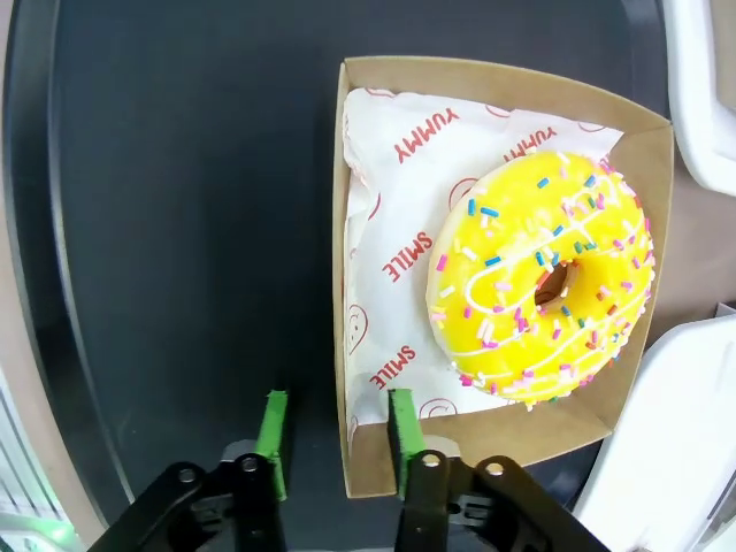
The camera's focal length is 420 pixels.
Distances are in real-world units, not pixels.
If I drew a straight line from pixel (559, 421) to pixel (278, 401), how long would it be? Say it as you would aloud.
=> twelve centimetres
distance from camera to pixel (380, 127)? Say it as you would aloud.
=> thirteen centimetres
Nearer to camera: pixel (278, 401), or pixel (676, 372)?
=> pixel (278, 401)
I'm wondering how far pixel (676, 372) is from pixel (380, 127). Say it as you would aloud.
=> twenty-three centimetres
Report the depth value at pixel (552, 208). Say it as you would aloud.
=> eleven centimetres
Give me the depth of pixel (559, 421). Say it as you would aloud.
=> seventeen centimetres
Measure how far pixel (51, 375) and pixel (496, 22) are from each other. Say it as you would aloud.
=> twenty-two centimetres
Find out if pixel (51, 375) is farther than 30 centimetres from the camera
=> no
